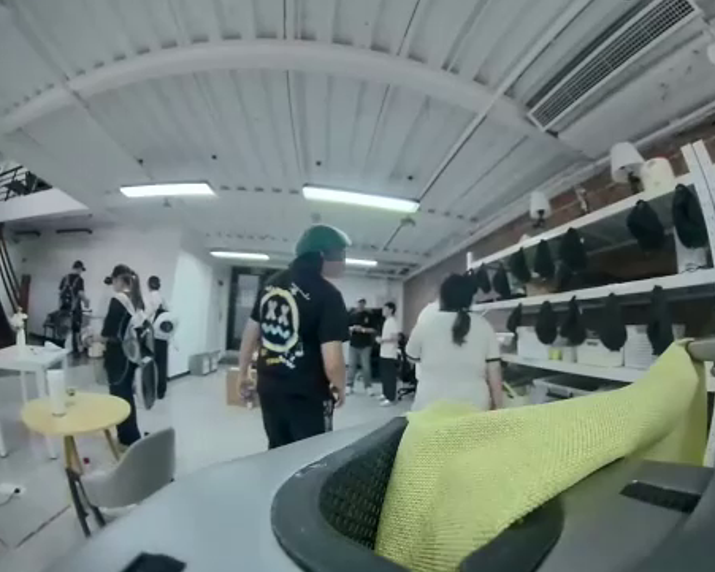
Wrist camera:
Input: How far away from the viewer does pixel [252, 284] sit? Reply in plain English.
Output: Approximately 5.70 metres.
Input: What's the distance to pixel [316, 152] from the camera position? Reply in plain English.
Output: 2.28 metres from the camera.
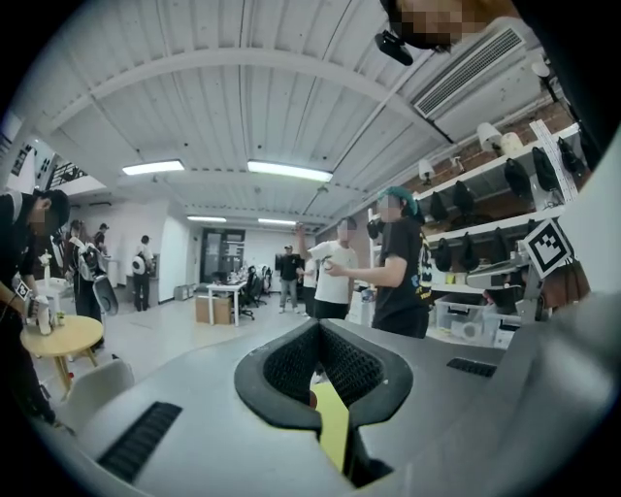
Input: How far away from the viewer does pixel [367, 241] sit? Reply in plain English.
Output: Approximately 3.03 metres.
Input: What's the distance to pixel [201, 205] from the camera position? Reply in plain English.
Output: 3.59 metres from the camera.
